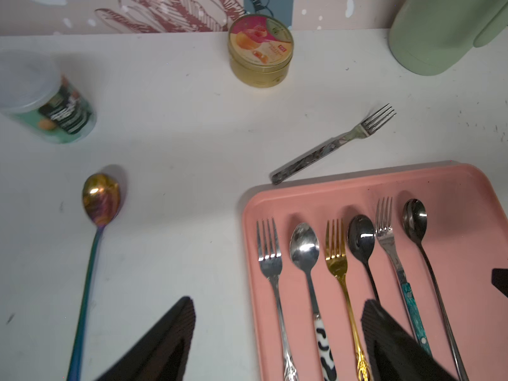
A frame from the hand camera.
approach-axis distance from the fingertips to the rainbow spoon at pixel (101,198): 14.4 cm
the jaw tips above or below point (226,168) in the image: below
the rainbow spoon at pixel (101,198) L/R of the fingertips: left
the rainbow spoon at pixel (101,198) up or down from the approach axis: down
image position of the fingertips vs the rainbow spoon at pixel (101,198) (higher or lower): lower
